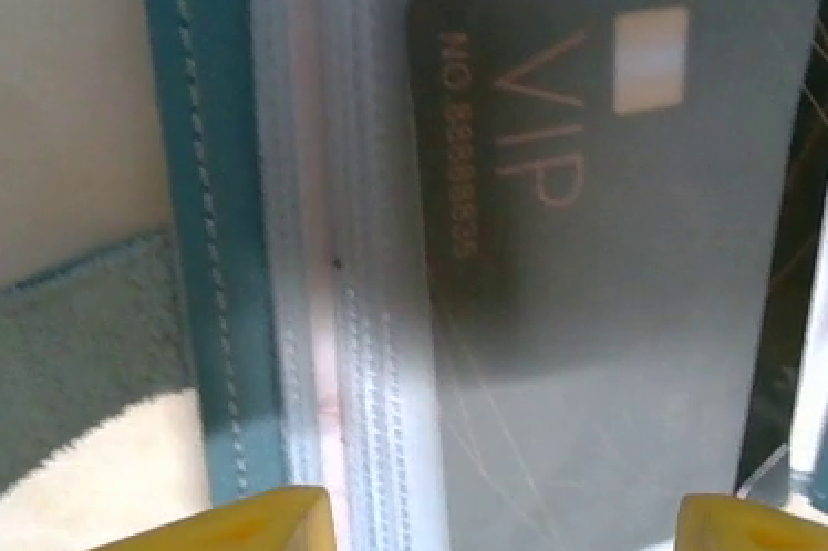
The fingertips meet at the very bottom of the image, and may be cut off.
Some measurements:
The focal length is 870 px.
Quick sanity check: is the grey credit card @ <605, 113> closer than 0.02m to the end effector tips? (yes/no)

No

